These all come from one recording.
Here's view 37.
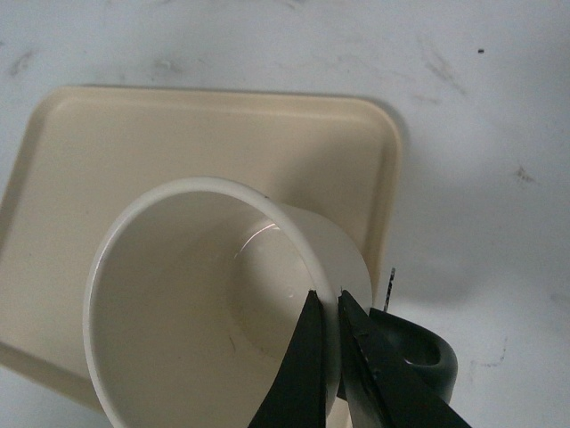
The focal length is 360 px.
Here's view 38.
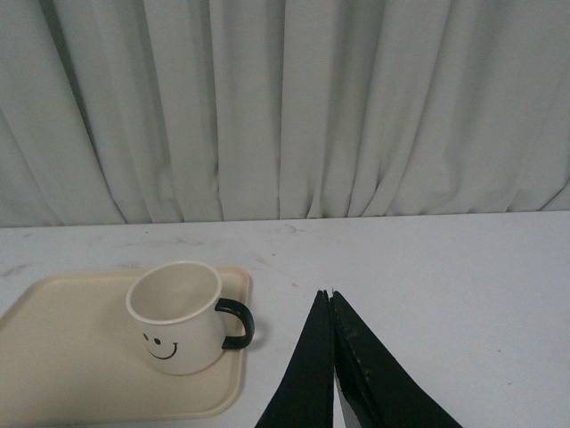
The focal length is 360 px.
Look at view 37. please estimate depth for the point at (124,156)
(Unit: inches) 10.6
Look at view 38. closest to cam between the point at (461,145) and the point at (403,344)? point at (403,344)
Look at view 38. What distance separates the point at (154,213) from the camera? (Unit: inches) 24.7
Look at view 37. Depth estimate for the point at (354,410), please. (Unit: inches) 3.3
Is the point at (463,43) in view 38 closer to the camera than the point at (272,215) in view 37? No
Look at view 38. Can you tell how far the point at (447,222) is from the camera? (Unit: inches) 24.6
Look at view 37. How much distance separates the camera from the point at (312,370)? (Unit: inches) 2.7
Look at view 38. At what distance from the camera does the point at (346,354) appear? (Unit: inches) 3.1
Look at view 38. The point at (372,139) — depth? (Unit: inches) 20.9
